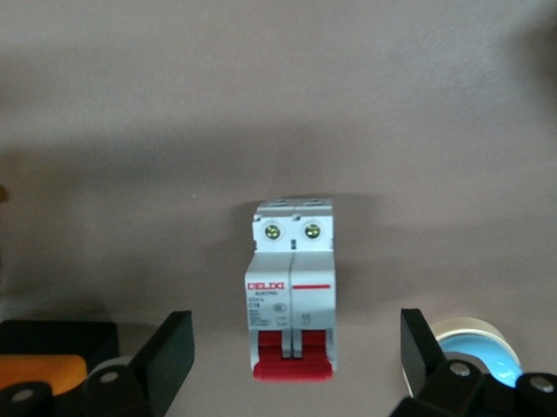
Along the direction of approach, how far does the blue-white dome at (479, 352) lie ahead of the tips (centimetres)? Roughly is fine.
3 centimetres
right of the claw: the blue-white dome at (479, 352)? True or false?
True
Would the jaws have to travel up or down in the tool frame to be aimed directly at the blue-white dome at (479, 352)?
Down
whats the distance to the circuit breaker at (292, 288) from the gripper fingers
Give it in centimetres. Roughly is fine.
2 centimetres
